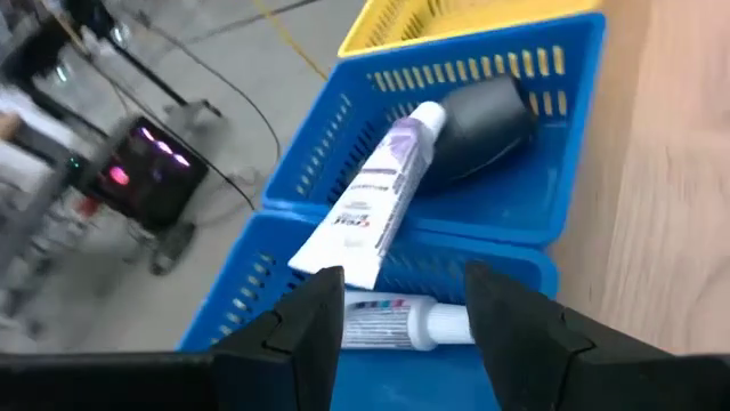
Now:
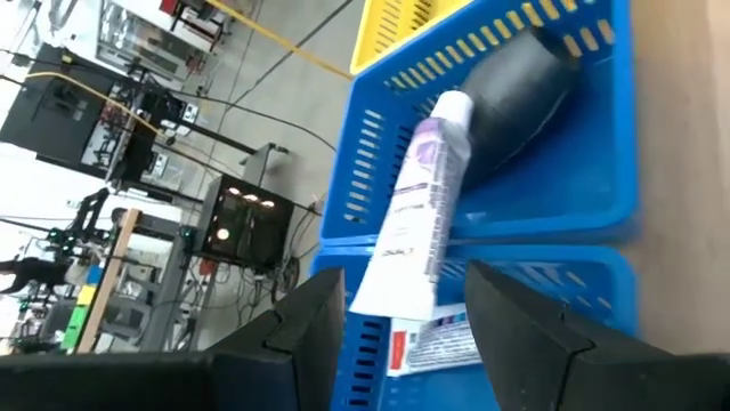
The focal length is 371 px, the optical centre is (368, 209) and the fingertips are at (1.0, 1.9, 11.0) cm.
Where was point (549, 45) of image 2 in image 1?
[521, 94]
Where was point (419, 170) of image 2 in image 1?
[390, 157]
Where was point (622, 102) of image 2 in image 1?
[568, 154]
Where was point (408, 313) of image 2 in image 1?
[351, 280]
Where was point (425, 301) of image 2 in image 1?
[370, 272]
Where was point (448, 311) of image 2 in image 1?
[372, 297]
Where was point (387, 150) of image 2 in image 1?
[348, 137]
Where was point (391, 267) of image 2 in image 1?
[341, 235]
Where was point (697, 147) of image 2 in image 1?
[601, 213]
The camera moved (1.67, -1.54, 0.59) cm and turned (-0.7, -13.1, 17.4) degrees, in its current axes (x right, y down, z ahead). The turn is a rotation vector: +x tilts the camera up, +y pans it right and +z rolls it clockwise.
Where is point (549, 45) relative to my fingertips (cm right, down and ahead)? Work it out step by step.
Same point in image 1: (521, 94)
Lens distortion: small
With the camera's turn undone = (521, 94) rotated by (0.7, 13.1, -17.4) degrees = (582, 15)
Shift in x = 582 - 549 = 33 px
Pixels from centre = 582 - 368 = 214 px
Depth = (focal length · move right - pixels from centre · move ahead) / shift = (371 · 1.67 - 214 · 0.59) / 33 = (619.57 - 126.26) / 33 = 493.31 / 33 = 14.9 cm
Right of the camera = (x - centre x) · depth / focal length = (549 - 368) · 14.9 / 371 = 7.3 cm
Down from the camera = (y - centre y) · depth / focal length = (45 - 209) · 14.9 / 371 = -6.6 cm
From the fingertips = (right, down, depth) - fingertips = (7.3, -6.6, 14.9) - (1.0, 1.9, 11.0) = (6.3, -8.5, 3.9) cm
If I closed now, would that point be between the fingertips? no
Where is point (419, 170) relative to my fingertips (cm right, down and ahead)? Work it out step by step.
Same point in image 1: (390, 157)
Lens distortion: small
With the camera's turn undone = (390, 157) rotated by (0.7, 13.1, -17.4) degrees = (458, 133)
Shift in x = 458 - 419 = 39 px
Pixels from centre = 458 - 368 = 90 px
Depth = (focal length · move right - pixels from centre · move ahead) / shift = (371 · 1.67 - 90 · 0.59) / 39 = (619.57 - 53.1) / 39 = 566.47 / 39 = 14.5 cm
Right of the camera = (x - centre x) · depth / focal length = (419 - 368) · 14.5 / 371 = 2.0 cm
Down from the camera = (y - centre y) · depth / focal length = (170 - 209) · 14.5 / 371 = -1.5 cm
From the fingertips = (right, down, depth) - fingertips = (2.0, -1.5, 14.5) - (1.0, 1.9, 11.0) = (1.0, -3.4, 3.5) cm
If I closed now, would that point be between the fingertips? no
